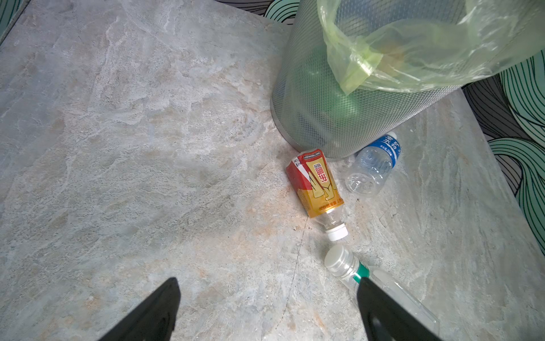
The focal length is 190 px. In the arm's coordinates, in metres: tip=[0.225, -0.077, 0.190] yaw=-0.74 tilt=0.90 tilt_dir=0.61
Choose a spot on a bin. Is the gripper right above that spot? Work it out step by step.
Bin: at (324, 103)
Going straight down, the gripper lands at: (228, 271)
Error right in the image ≈ 0.103 m
Error up in the image ≈ 0.196 m
Image right, in the arm's axes = (cos(yaw), sin(yaw)) = (cos(-0.74), sin(-0.74)) = (0.738, -0.674)
Image up, in the arm's axes = (-sin(yaw), cos(yaw)) = (0.674, 0.738)
Move = error right * image right + error up * image up = 0.103 * (0.738, -0.674) + 0.196 * (0.674, 0.738) = (0.208, 0.075) m
New position = tip + move = (0.225, -0.077) + (0.208, 0.075) = (0.433, -0.002) m
Distance to move = sqrt(0.208^2 + 0.075^2) = 0.221 m
Lined up (within 0.02 m)? 0.221 >= 0.02, so no
